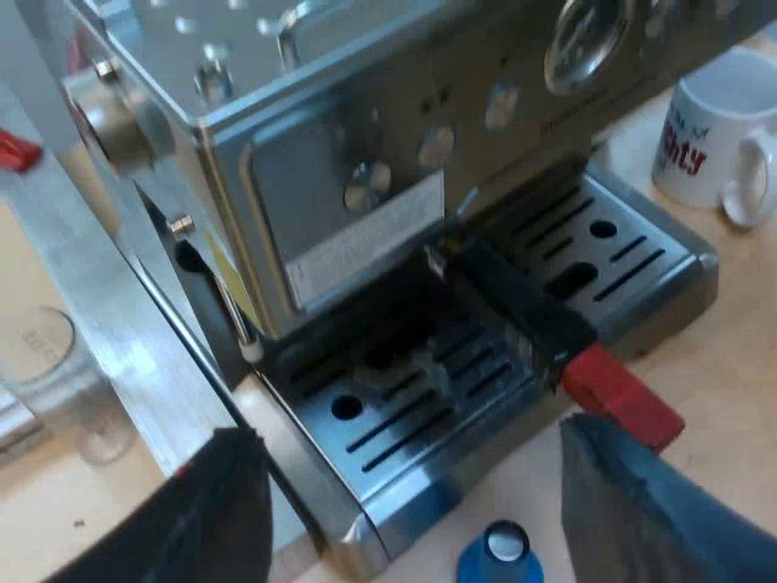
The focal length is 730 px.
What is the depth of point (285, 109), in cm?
20.6
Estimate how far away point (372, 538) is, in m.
0.41
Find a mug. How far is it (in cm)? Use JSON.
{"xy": [716, 157], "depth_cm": 55.3}
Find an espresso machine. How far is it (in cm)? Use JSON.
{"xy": [311, 151], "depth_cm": 22.1}
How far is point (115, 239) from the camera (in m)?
0.55
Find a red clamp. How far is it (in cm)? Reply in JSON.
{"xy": [20, 154], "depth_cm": 58.9}
